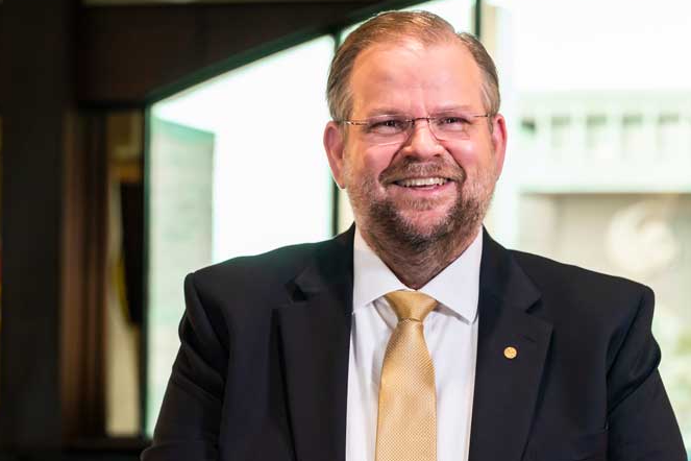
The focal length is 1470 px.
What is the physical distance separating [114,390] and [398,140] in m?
7.98

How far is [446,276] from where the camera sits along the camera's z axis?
1.43 m

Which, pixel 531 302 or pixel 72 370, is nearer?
pixel 531 302

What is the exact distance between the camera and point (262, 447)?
1323mm

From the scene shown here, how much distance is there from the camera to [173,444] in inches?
52.8

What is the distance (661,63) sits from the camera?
8.43m

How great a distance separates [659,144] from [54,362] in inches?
149

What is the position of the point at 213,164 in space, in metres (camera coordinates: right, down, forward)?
(-0.80, -0.40, 9.01)

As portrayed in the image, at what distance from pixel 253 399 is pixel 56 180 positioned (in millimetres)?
7662

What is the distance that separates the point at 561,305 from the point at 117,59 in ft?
25.8

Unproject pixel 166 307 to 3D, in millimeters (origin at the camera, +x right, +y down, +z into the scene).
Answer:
(-1101, 473, 9110)

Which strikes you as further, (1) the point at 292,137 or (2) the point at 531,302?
(1) the point at 292,137

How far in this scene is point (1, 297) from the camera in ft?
29.4

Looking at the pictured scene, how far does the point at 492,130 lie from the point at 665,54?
287 inches

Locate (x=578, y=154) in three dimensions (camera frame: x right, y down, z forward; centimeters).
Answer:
(136, -44, 856)

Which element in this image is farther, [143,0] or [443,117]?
[143,0]

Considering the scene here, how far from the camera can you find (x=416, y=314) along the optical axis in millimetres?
1398

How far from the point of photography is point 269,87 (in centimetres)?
888

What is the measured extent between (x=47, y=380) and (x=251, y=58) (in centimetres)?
227

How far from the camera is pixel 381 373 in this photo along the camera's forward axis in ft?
4.45

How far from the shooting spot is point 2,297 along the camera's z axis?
894 cm
